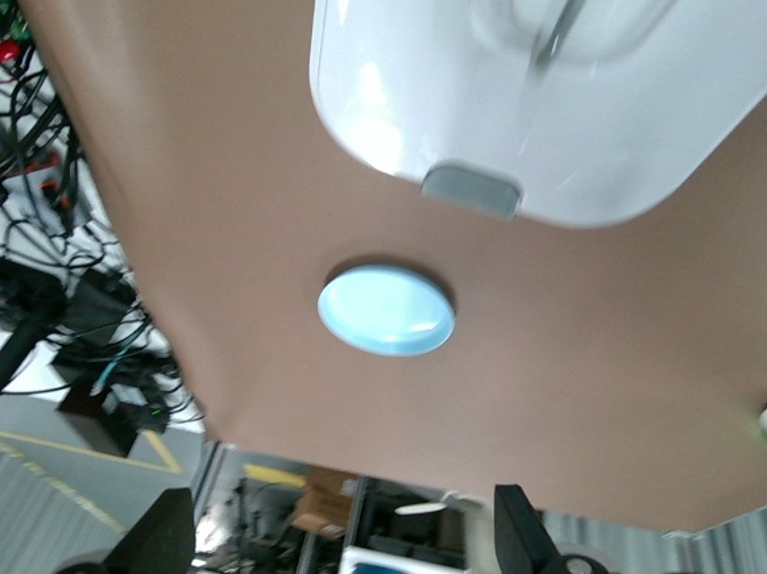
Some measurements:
Should the hand be moved left or right to match up with the box at (534,111)? right
vertical distance from gripper axis to the box at (534,111) (end-effector frame) in inches? Write numbers in words. six inches up
Is the gripper going to be short of the box at (534,111) even after moving 10 inches in the direction it points? Return a boolean. false
